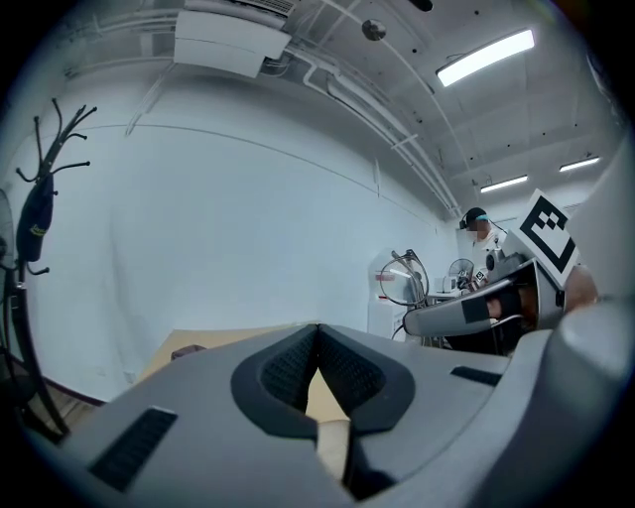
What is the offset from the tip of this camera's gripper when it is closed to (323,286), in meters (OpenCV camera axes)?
(0.035, 0.266, 1.240)

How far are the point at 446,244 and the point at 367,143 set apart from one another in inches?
162.95

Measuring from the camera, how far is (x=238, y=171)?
1053 mm

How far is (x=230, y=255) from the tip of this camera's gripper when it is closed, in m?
1.07

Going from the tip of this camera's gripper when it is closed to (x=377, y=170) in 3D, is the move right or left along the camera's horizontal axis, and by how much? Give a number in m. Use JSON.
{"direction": "right", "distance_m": 0.925}

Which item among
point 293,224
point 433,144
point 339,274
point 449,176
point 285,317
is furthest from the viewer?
point 449,176

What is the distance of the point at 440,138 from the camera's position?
2453 millimetres

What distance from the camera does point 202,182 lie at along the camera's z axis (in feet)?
2.94

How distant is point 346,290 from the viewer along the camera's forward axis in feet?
4.89

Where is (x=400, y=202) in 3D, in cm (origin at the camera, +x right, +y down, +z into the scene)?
(144.6, -87.1, 241.7)

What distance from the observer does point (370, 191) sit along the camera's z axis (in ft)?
6.41

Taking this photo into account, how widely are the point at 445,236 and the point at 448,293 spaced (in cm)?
281.4

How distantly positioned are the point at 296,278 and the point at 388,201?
1.90 meters

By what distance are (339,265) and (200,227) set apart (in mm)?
1228

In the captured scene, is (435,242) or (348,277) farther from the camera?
(435,242)

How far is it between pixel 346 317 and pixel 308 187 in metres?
1.36

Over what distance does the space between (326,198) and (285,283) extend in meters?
0.94

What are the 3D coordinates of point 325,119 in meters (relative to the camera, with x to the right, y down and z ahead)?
(0.094, -1.871, 1.713)

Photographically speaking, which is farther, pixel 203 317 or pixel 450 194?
pixel 450 194

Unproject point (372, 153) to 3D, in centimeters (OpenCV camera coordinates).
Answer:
(90.0, -166.6, 219.1)

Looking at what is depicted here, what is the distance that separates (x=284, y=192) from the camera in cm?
125.5

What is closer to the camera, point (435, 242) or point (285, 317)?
point (285, 317)

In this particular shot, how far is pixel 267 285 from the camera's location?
42.48 inches

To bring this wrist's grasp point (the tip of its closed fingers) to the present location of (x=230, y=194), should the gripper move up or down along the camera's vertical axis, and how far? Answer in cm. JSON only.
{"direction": "up", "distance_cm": 48.7}

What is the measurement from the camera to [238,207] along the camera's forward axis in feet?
3.38

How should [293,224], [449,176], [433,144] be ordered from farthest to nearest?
[449,176]
[433,144]
[293,224]

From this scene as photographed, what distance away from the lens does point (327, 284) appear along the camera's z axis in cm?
137.5
